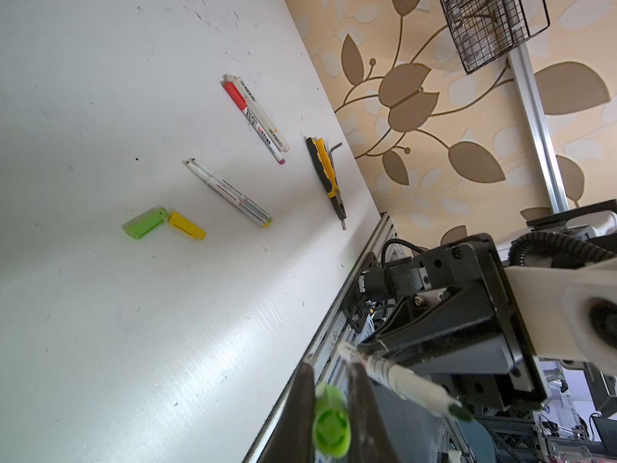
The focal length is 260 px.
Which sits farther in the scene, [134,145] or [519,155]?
[519,155]

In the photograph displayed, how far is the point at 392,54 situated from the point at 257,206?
20.96 inches

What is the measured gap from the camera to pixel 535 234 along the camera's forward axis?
157 millimetres

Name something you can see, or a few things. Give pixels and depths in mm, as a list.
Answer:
- yellow cap (187, 232): 307 mm
- pale-capped pen (260, 115): 451 mm
- loose green cap (145, 222): 275 mm
- red-capped pen (236, 97): 418 mm

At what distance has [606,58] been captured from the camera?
44.4 centimetres

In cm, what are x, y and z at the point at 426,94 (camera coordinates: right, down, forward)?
(30.1, -32.3, 62.5)

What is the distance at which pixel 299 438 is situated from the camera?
0.06 meters

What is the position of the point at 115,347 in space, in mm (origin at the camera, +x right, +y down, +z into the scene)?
(-164, 93, 240)

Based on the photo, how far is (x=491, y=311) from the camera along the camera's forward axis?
14.0cm

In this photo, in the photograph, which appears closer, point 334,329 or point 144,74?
point 144,74

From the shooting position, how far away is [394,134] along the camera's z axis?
70.0 cm

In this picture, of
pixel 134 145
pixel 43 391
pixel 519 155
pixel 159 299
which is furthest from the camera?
pixel 519 155

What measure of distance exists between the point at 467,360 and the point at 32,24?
43.4 cm

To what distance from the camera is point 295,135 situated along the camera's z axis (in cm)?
52.6

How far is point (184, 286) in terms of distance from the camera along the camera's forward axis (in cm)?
29.4

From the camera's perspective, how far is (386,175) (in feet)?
2.49

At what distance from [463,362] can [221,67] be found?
475 millimetres

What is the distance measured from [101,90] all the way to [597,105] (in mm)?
834
